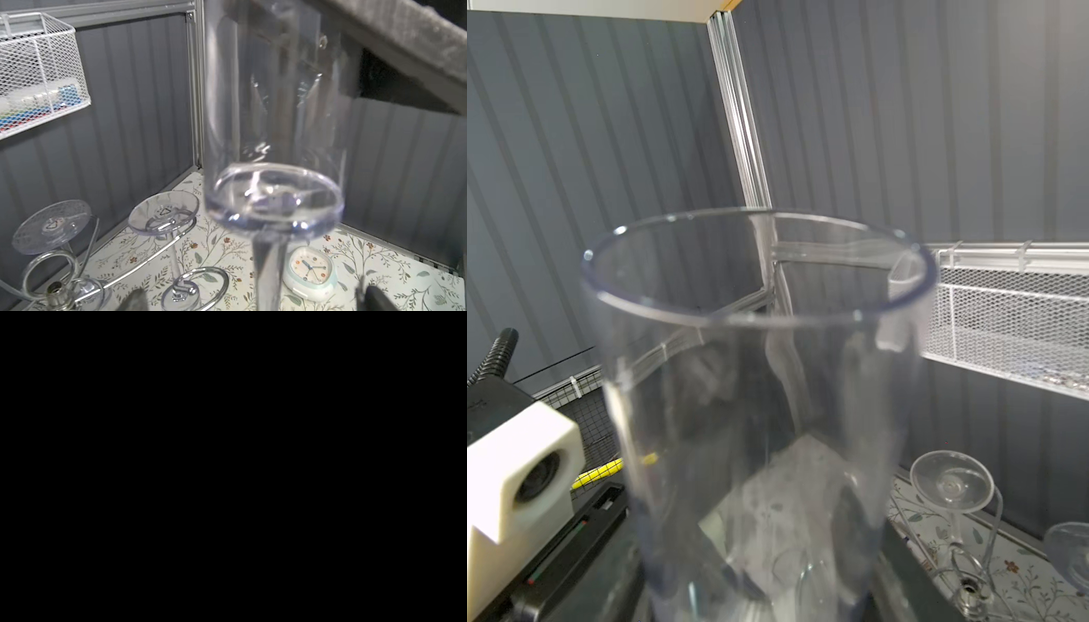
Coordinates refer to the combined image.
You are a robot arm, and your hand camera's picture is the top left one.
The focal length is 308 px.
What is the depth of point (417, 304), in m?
0.586
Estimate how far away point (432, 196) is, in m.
0.681
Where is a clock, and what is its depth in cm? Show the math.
Position in the image: (310, 272)
Edges: (304, 299), (316, 249)
Span in the image = √((316 - 304)² + (299 - 249)²) = 51 px
Actual span ≈ 9.7 cm
Depth = focal length · actual span / span in the image = 308 · 9.7 / 51 = 58.6 cm
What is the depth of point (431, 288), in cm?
61.4
